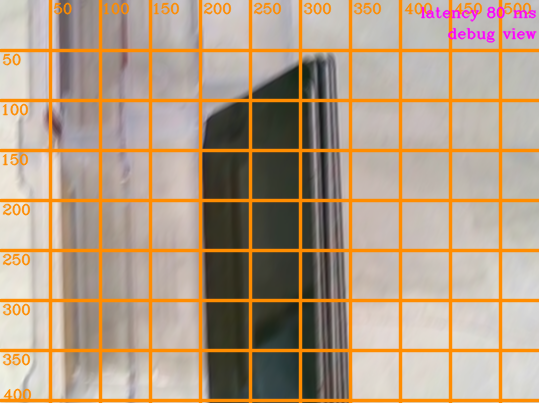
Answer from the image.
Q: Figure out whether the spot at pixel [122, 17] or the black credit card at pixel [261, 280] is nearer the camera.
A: the black credit card at pixel [261, 280]
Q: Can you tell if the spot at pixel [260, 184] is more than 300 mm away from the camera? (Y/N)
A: N
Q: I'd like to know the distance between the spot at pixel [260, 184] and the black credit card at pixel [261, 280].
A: 21 mm
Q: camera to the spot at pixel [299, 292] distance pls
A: 105 mm
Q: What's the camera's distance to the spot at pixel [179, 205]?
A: 219 mm
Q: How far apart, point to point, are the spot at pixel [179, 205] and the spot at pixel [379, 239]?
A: 84 mm
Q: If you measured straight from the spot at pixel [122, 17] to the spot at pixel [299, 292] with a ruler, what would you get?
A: 170 mm
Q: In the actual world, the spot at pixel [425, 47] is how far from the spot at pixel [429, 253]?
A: 86 mm
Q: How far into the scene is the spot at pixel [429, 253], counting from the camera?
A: 220 mm
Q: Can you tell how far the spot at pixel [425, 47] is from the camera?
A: 230 mm
